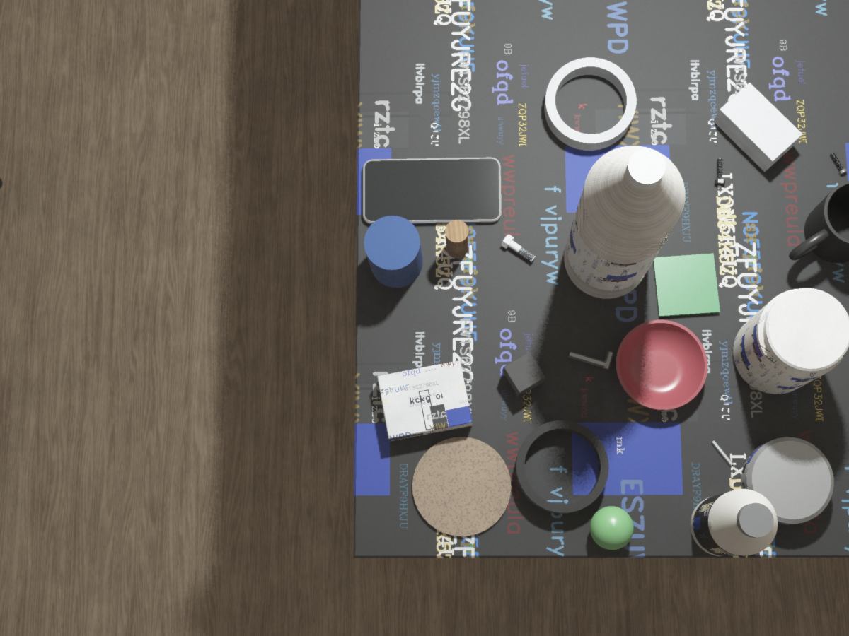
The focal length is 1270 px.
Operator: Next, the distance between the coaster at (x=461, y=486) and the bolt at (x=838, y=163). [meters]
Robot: 0.52 m
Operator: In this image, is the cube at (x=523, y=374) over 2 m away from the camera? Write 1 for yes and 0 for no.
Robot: 0
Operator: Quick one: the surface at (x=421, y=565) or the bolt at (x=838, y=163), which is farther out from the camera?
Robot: the surface at (x=421, y=565)
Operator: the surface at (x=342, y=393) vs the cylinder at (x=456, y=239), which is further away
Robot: the surface at (x=342, y=393)
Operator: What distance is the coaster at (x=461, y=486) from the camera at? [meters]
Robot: 1.29 m
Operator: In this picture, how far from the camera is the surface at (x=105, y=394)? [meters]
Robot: 2.07 m
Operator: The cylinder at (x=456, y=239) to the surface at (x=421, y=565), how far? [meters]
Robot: 0.86 m
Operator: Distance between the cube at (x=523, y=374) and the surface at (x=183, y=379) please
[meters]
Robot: 0.93 m
